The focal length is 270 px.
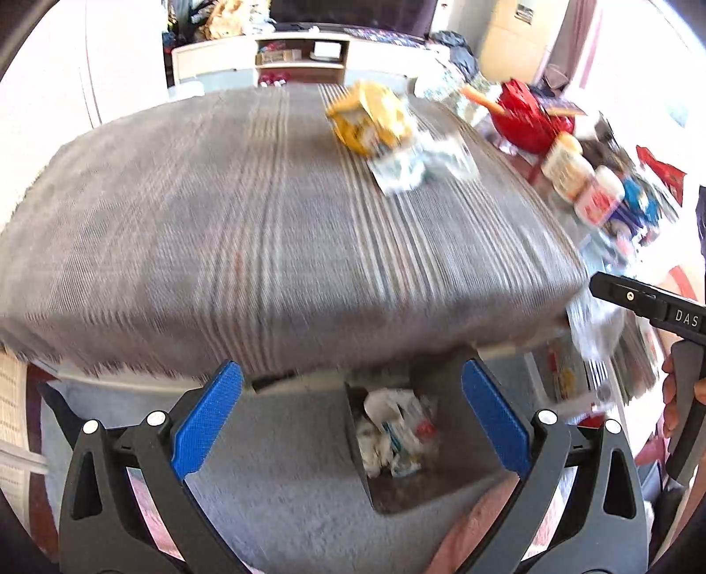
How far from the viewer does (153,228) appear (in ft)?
0.635

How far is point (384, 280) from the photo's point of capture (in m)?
0.197

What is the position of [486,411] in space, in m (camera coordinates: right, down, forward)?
(0.047, 0.045, 0.081)

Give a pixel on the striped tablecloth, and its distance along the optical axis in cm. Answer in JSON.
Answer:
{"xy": [265, 230], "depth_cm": 20.8}

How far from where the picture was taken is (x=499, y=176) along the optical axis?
0.332 metres

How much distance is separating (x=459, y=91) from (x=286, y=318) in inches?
66.67

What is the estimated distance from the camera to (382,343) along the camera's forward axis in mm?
247

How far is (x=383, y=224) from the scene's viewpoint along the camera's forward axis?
0.753ft

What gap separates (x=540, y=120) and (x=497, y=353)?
0.523 metres

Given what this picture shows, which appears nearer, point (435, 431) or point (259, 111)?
point (259, 111)

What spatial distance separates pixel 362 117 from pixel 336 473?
0.547m

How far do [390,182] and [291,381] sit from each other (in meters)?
0.373

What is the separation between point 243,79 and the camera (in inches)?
42.68

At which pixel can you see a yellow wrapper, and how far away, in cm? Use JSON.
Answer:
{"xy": [366, 117], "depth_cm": 24.6}

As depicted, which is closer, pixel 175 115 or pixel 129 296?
pixel 129 296

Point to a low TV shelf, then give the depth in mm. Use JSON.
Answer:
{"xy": [300, 58], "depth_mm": 1146}

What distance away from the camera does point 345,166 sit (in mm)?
276

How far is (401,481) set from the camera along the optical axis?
366mm

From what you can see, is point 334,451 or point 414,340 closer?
point 414,340

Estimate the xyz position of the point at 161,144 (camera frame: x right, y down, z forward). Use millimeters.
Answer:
(-278, -203, 280)

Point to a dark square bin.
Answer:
[459, 481]

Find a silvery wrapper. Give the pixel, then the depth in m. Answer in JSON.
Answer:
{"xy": [411, 166], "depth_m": 0.261}
